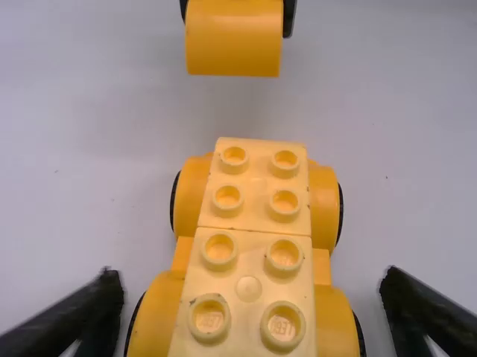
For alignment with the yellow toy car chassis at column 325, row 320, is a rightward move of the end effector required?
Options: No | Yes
Yes
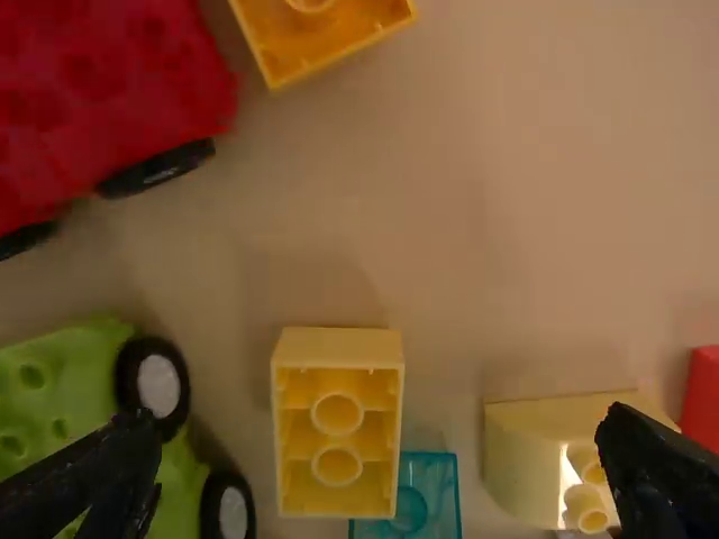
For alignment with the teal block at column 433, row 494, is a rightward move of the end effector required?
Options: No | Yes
Yes
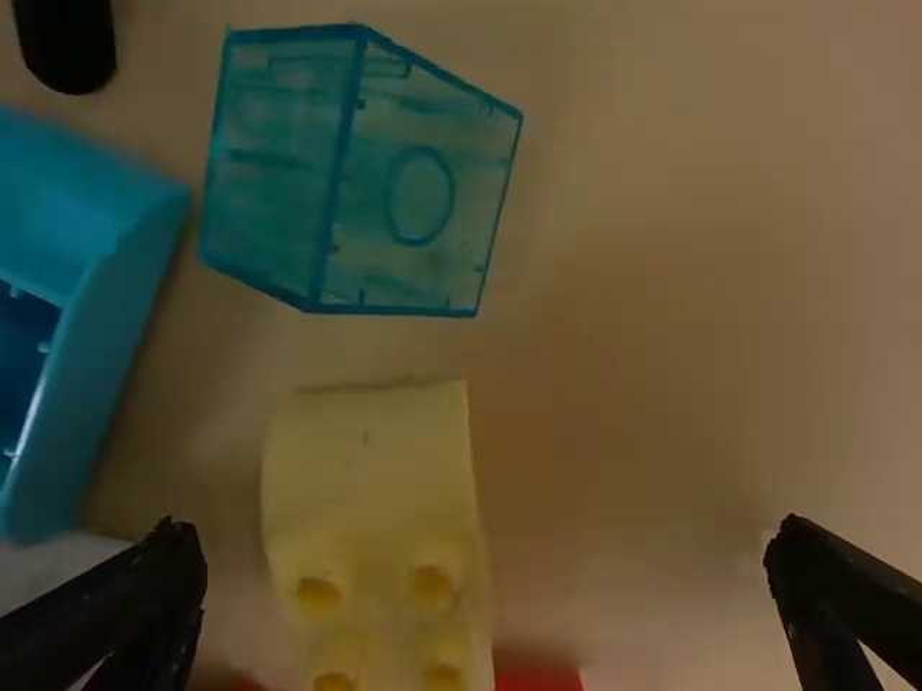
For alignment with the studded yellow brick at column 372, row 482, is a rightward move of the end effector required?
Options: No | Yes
No
